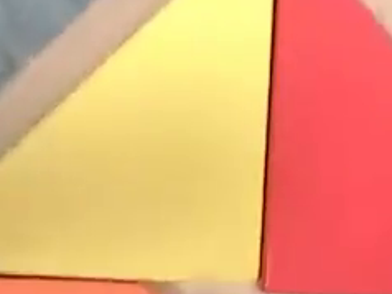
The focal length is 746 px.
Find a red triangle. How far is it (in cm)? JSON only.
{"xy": [369, 166], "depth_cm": 14.1}
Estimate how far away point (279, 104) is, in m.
0.140
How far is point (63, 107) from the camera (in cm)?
14.0
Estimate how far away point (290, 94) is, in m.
0.140
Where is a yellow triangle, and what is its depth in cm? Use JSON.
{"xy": [139, 173], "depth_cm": 14.0}
